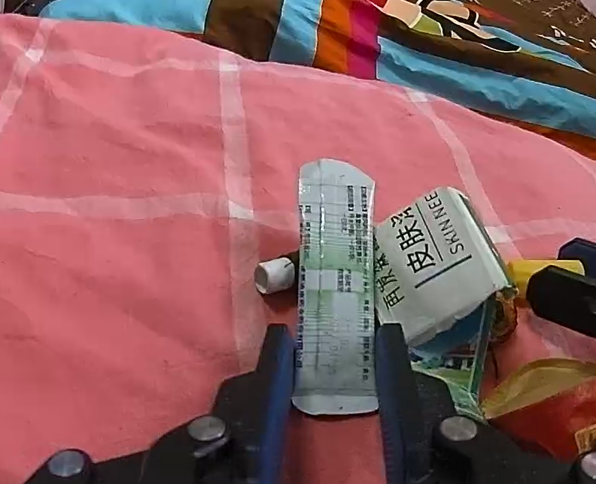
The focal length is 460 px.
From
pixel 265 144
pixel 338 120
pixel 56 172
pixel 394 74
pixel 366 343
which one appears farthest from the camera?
pixel 394 74

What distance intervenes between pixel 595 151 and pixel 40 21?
0.66m

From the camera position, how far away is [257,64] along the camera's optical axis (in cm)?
22.6

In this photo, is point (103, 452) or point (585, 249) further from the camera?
point (585, 249)

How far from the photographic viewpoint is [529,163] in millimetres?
216

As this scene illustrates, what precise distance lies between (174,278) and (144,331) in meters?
0.02

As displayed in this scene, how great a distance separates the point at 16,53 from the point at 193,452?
0.688 feet

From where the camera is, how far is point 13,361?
10.1 centimetres

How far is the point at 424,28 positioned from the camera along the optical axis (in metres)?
0.52

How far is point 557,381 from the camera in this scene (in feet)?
0.35

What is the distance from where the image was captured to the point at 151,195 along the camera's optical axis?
14.9 cm

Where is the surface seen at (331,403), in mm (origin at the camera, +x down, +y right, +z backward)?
(41, 8, -113)

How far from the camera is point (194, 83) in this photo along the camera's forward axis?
0.20 metres

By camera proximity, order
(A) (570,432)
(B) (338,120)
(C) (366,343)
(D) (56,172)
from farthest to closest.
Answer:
(B) (338,120) → (D) (56,172) → (C) (366,343) → (A) (570,432)

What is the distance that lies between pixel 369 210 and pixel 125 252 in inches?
2.92

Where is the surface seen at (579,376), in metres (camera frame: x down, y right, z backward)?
(0.038, 0.077, -0.107)

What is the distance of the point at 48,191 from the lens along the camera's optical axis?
140 millimetres

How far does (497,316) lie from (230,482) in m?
0.09

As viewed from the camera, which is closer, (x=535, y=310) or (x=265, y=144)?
(x=535, y=310)

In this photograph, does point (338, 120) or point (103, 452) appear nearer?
point (103, 452)

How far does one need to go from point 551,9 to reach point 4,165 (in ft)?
4.29

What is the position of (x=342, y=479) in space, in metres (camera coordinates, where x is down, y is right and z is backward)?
(0.057, 0.010, -0.101)

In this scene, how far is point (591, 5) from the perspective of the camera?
1225mm
